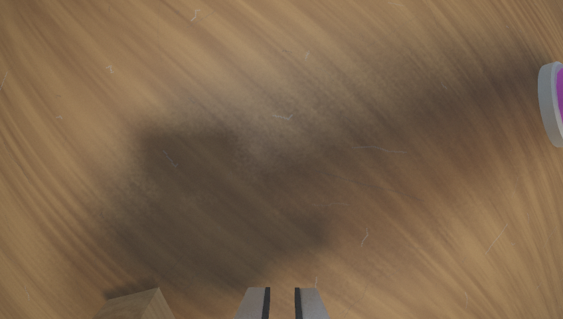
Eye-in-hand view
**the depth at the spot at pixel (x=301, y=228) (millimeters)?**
~139 mm

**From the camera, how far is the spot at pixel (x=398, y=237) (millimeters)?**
~149 mm

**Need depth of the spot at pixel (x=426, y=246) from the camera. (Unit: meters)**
~0.153 m

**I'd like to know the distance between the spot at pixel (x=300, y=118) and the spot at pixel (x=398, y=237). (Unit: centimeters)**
~9.1 cm

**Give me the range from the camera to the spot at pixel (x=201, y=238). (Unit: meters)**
~0.131 m

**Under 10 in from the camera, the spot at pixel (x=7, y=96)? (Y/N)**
Y

